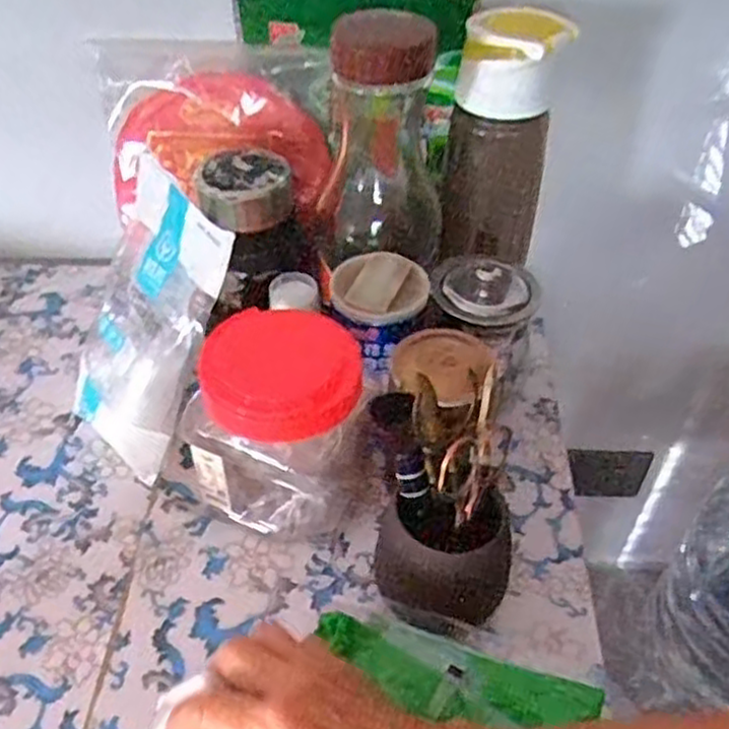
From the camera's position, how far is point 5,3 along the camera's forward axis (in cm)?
57.7

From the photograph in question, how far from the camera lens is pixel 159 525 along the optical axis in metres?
0.522

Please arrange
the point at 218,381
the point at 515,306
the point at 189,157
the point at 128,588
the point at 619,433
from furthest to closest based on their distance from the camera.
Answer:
the point at 619,433 > the point at 189,157 > the point at 515,306 > the point at 128,588 > the point at 218,381

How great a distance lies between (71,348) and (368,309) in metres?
0.289

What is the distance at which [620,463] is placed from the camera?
98.0 centimetres

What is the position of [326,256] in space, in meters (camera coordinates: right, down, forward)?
(-0.028, -0.078, 0.561)

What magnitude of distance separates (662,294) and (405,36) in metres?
0.494

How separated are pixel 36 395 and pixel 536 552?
40.1 cm

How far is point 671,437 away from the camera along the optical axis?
96.6cm

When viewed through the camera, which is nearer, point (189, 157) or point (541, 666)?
point (541, 666)

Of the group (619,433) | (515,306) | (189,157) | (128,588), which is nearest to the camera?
(128,588)

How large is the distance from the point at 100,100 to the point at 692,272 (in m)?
0.619

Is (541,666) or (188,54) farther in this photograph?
(188,54)

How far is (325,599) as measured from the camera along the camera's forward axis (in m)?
0.485

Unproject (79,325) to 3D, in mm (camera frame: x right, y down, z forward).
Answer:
(-248, -34, 664)

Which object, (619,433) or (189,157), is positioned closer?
(189,157)

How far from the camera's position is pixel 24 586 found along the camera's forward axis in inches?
19.19

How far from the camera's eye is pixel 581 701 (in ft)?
1.304

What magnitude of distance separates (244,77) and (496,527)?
0.392m

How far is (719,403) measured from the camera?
92.7 centimetres

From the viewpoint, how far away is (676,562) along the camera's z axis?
1065mm

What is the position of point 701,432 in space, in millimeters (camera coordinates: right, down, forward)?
(404, 82, 952)

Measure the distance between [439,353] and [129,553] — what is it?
244 mm
